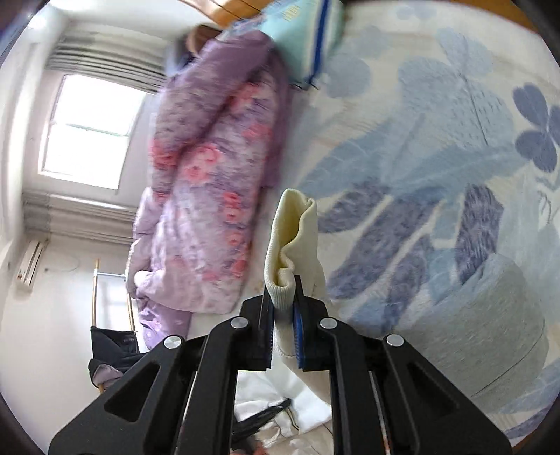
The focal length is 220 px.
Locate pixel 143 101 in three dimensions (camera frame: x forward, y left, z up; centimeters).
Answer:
(206.0, 173.2, 160.2)

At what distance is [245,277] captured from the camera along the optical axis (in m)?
0.557

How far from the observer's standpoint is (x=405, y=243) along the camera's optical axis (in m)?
0.271

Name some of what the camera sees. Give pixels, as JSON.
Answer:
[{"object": "teal pillow", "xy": [305, 35]}, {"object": "clothes rack", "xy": [94, 298]}, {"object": "window", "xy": [91, 130]}]

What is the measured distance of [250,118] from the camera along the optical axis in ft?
1.479

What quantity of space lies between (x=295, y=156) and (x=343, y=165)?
132 mm

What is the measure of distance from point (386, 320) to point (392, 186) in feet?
0.680

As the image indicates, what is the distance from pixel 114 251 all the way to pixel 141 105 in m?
2.168

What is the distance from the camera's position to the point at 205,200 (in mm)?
484

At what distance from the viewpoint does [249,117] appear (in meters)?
0.450

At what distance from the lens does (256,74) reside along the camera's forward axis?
1.483 feet

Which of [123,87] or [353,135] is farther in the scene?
[123,87]

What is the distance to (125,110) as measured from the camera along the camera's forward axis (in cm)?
206.4

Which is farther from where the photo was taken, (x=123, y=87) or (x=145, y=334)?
(x=123, y=87)

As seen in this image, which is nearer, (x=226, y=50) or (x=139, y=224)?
(x=226, y=50)

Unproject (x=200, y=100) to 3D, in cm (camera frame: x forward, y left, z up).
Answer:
(39.1, 16.7, 27.0)

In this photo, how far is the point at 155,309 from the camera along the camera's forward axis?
3.001ft

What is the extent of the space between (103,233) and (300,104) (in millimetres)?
3370
